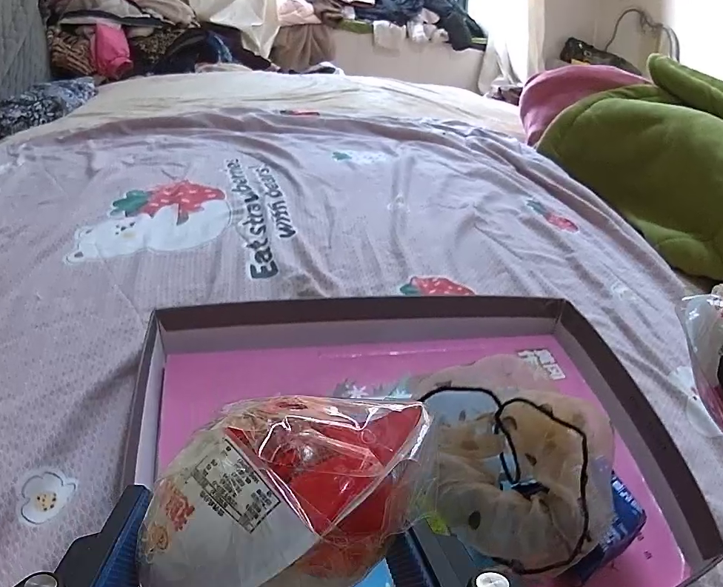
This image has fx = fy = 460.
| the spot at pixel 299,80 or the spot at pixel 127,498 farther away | spot at pixel 299,80 |
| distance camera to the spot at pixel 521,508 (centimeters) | 16.9 |
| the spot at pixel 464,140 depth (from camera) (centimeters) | 75.9 |
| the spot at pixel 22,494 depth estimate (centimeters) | 16.0 |
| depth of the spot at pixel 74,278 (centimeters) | 31.2 |
